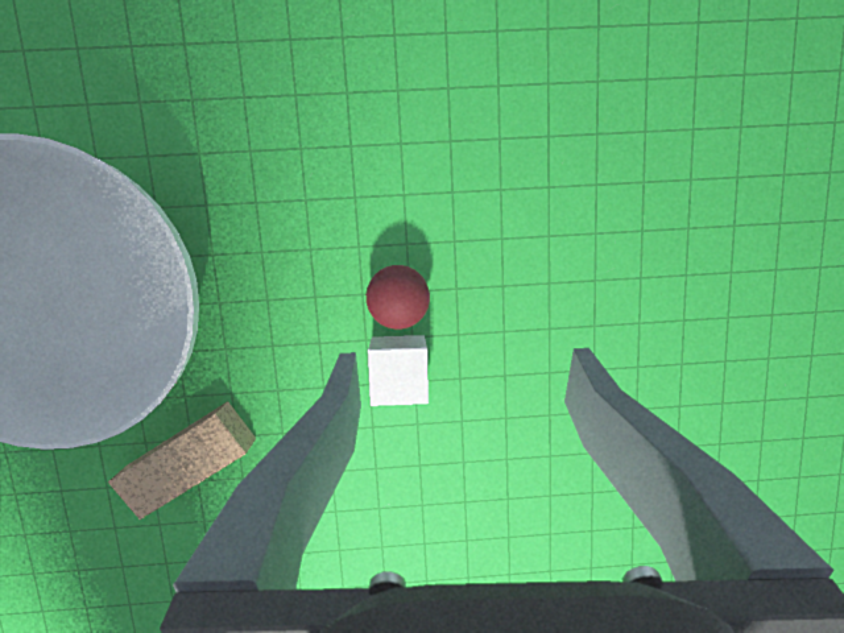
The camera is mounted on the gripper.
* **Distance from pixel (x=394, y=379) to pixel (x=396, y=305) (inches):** 2.0
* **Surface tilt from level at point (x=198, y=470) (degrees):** 0
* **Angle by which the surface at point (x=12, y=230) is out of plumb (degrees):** 57
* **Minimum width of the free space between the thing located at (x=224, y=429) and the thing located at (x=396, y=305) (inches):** 5.0
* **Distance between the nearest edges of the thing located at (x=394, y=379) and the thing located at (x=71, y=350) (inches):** 4.1
